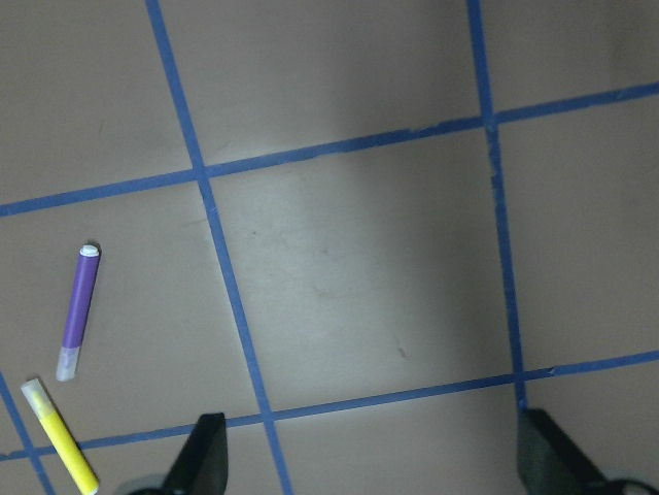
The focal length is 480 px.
**In this image, how far are the gripper's fingertips from the purple pen located at (88, 260)? Give it in cm.**
33.3 centimeters.

